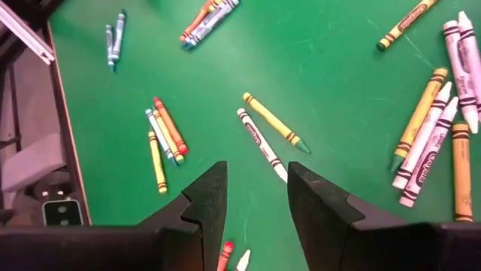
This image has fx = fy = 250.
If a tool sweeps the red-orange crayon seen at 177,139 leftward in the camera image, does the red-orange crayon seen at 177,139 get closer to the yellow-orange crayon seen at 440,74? no
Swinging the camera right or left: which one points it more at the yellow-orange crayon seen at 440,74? right
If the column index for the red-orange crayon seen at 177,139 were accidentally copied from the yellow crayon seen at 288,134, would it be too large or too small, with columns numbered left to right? too large
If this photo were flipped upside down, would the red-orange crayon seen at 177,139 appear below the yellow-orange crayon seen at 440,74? no
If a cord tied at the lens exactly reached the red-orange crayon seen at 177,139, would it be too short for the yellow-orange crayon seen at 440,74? no
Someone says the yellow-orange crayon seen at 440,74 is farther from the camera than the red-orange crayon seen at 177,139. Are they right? no
